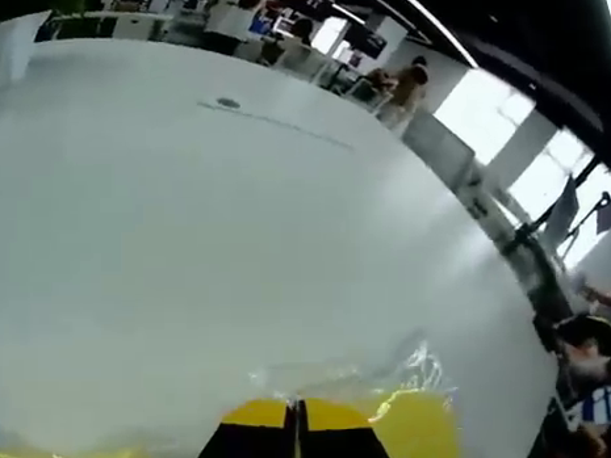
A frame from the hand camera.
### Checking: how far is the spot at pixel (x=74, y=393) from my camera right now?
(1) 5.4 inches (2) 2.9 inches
2

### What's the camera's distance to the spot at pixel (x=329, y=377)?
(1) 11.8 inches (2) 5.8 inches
2

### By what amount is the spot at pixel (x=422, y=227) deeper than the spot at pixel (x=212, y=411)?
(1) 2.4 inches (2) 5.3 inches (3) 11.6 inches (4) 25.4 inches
3

